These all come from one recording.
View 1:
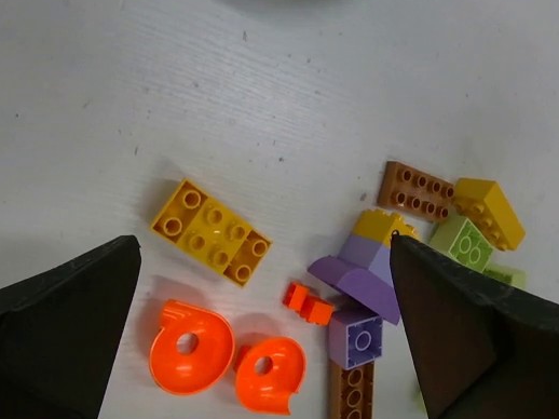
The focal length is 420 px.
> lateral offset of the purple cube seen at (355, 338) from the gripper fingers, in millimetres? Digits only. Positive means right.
57
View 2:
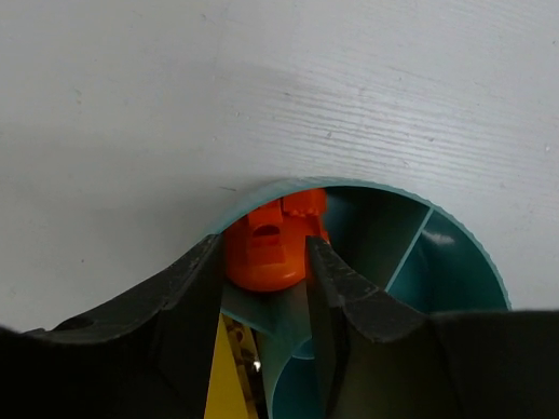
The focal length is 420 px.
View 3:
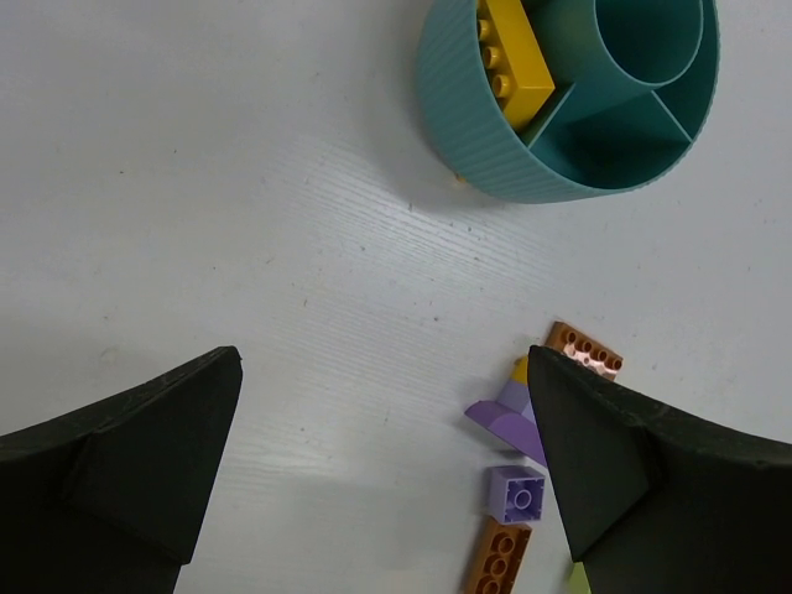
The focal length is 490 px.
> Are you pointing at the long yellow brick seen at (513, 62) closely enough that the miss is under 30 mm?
no
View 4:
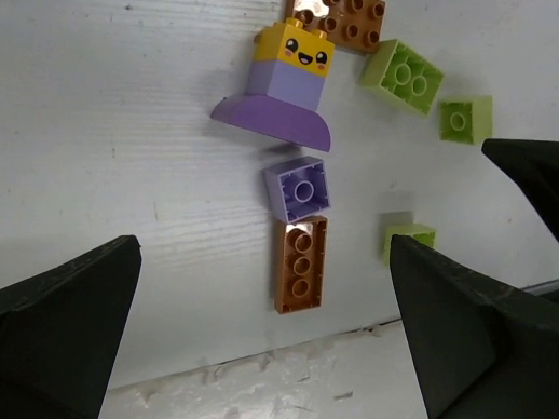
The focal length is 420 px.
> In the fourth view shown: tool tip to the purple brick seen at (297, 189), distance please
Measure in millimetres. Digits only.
115
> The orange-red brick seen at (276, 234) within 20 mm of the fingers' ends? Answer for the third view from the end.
no
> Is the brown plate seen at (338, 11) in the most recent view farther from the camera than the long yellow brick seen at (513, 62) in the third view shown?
yes
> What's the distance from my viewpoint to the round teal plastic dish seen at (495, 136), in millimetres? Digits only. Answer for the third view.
228
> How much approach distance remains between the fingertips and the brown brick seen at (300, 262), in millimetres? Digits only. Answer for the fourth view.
63
